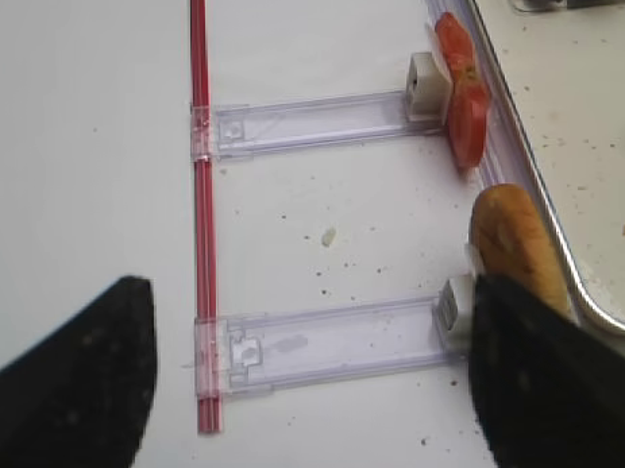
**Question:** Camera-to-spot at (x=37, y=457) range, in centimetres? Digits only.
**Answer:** 7.4

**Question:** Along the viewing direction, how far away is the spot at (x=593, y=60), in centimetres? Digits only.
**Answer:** 41.9

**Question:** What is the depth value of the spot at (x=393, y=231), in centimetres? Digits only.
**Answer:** 36.9

